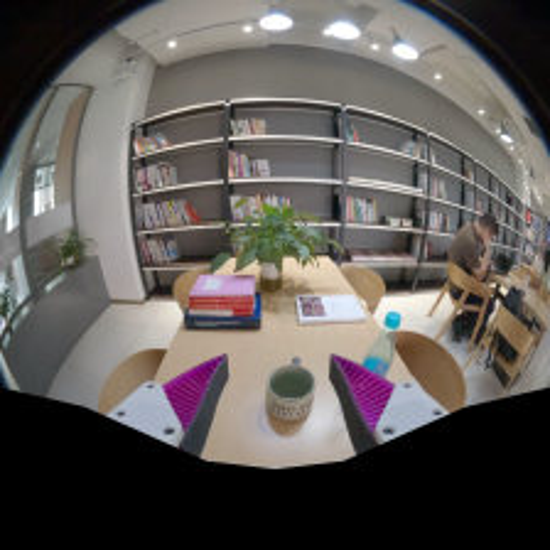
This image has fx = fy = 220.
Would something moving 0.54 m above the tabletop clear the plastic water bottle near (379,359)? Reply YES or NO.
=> YES.
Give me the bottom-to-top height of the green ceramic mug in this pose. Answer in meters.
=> 0.094
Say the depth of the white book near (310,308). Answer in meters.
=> 0.754
